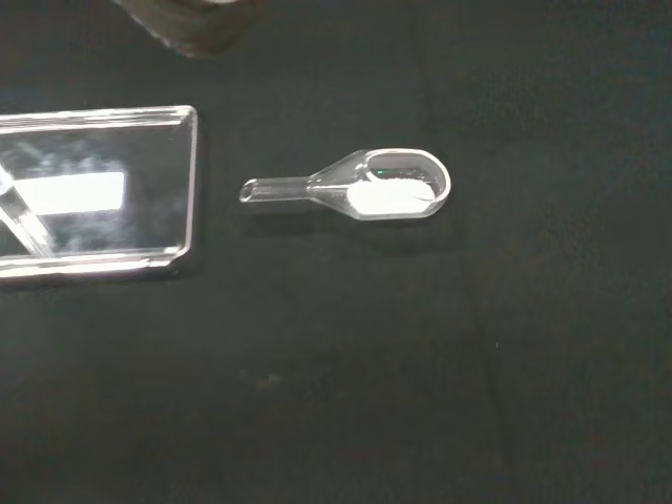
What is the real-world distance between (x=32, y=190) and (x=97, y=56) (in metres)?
0.101

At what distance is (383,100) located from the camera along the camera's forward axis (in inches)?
14.66

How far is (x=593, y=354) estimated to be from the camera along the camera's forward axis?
0.966ft

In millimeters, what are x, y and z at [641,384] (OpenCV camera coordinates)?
(134, 59, 288)

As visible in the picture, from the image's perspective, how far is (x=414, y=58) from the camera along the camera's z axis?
389 mm

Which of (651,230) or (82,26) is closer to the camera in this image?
(651,230)

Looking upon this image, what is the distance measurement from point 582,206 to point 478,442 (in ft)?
0.454

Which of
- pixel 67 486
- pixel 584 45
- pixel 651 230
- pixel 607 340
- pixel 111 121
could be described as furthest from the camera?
pixel 584 45

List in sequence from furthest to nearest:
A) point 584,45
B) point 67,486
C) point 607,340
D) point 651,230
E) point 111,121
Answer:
point 584,45, point 111,121, point 651,230, point 607,340, point 67,486

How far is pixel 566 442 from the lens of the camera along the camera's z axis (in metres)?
0.275

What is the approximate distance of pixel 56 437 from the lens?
10.89 inches

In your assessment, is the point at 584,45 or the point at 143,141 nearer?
the point at 143,141

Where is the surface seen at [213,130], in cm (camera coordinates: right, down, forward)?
(-7.0, -6.9, 36.1)

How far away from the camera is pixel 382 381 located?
28.8 cm

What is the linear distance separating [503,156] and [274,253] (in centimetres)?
13.6

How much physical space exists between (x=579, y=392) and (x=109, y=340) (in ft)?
0.700

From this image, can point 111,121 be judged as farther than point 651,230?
Yes

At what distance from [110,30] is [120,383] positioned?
0.229 meters

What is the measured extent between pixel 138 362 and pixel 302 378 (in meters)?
0.075

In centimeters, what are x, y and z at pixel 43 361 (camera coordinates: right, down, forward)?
(-13.4, 4.9, 29.3)

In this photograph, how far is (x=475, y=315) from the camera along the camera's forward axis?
30.4 cm

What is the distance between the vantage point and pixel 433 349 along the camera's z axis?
296 millimetres

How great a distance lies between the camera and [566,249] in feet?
1.058
